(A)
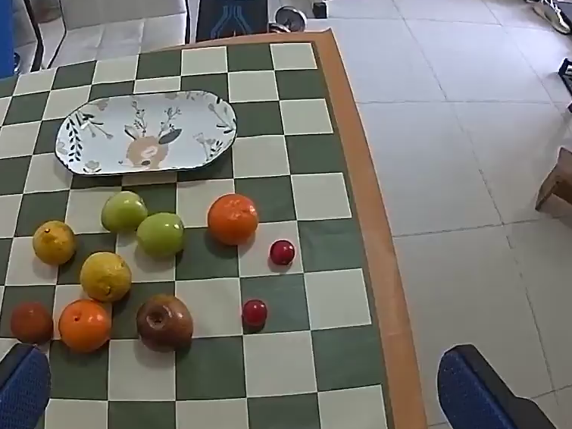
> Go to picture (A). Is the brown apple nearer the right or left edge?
left
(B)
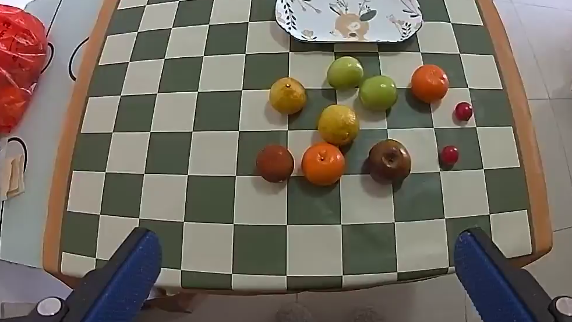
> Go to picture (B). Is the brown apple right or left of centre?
right
